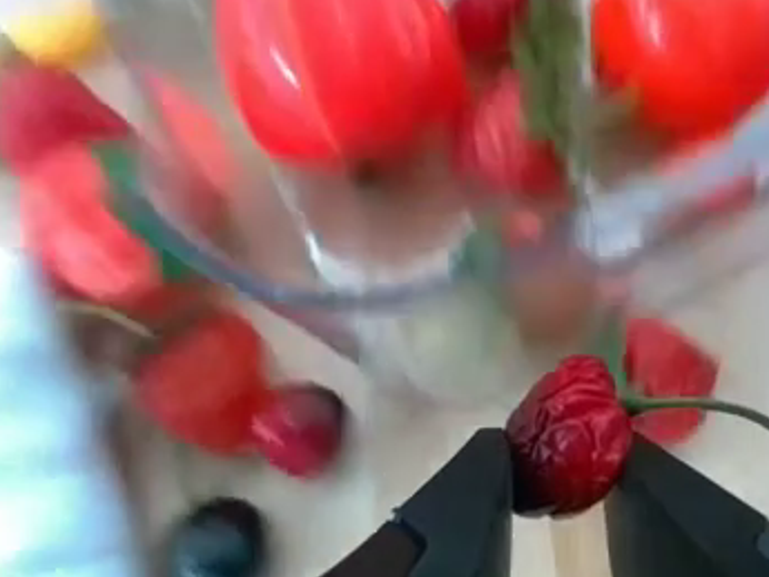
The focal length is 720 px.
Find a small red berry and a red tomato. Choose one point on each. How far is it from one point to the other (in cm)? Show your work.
Small red berry: pixel (297, 419), depth ≈ 17.0 cm
Red tomato: pixel (698, 3), depth ≈ 17.3 cm
Gap across the image ≈ 13.9 cm
Depth gap = 17.3 - 17.0 = 0.3 cm
Total distance = √(gap across the image² + depth gap²) = √(13.9² + 0.3²) = 13.9 cm
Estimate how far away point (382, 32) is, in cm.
16.1
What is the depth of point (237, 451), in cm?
17.8
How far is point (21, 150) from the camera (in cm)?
19.1
